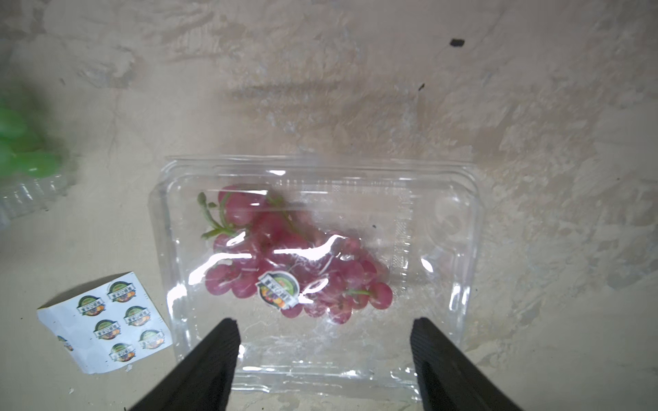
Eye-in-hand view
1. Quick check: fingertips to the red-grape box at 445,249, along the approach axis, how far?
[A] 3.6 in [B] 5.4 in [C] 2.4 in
A
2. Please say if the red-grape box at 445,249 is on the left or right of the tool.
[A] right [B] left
A
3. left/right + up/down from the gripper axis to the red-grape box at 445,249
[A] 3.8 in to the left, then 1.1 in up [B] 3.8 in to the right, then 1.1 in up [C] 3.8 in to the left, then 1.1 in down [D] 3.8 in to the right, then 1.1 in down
D
